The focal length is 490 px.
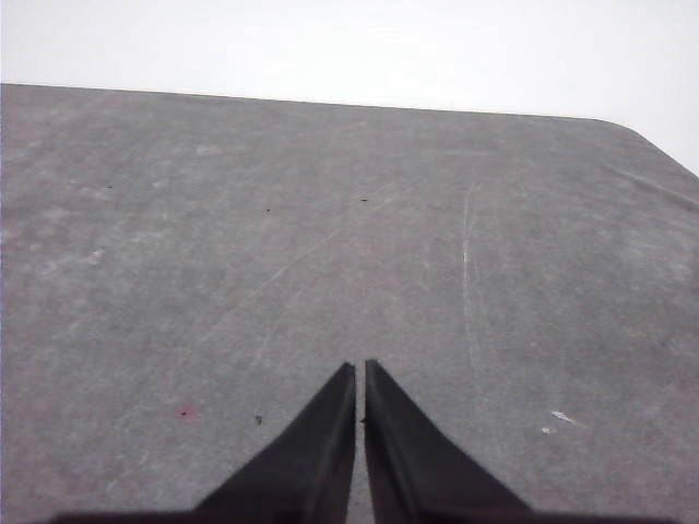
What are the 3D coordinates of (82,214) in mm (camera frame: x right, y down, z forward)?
(-220, -37, 395)

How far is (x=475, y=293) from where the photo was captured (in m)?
0.344

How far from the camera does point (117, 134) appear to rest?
539mm

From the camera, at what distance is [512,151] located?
0.577 metres

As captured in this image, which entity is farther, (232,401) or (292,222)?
(292,222)

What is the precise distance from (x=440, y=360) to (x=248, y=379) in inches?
4.29

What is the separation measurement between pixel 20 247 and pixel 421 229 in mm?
299

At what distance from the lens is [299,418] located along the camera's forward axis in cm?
9.4

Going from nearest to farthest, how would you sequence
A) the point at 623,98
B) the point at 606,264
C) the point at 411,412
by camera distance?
the point at 411,412, the point at 606,264, the point at 623,98

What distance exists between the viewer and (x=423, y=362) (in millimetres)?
284

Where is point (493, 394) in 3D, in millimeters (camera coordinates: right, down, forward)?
(73, 73, 269)

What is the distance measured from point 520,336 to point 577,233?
16.0cm

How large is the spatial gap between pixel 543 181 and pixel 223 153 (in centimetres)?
33.2

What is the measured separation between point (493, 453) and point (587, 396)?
0.071 metres

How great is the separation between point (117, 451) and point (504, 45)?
62.9 cm

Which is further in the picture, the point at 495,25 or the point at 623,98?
the point at 623,98

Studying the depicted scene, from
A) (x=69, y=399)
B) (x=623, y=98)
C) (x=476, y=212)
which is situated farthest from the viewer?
(x=623, y=98)

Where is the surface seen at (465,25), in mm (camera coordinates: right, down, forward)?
(135, -298, 630)

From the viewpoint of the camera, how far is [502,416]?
257 mm

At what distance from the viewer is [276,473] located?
0.075m

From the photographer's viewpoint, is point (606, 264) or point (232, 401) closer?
point (232, 401)

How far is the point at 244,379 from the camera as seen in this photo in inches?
10.48

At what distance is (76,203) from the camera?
41.0 centimetres
